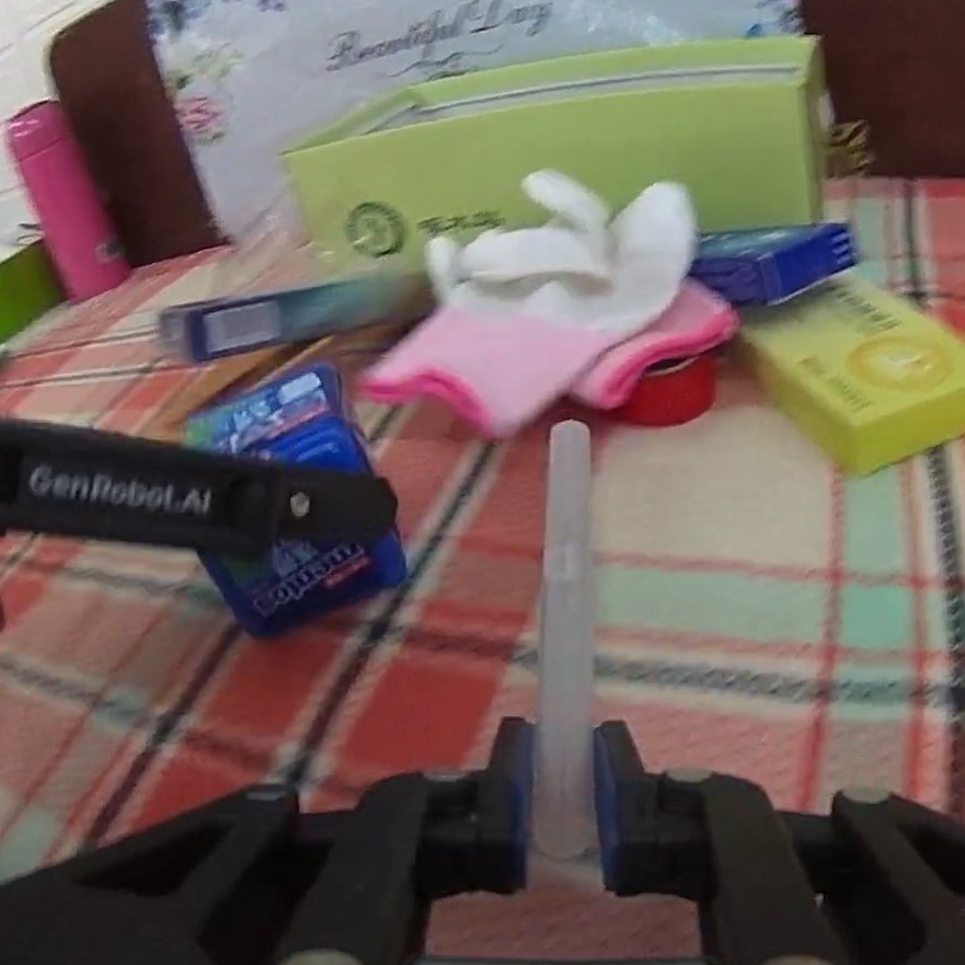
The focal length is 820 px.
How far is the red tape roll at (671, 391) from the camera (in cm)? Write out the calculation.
Real size ≈ 3.7 cm
Edge pixels: (619, 406), (717, 383)
Apparent size = √((717 − 619)² + (406 − 383)²) = 101 px
Depth = focal length × real size / apparent size = 820 × 3.7 / 101 = 30.0 cm
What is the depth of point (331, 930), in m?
0.062
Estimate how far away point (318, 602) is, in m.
0.230
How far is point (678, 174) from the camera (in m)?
0.341
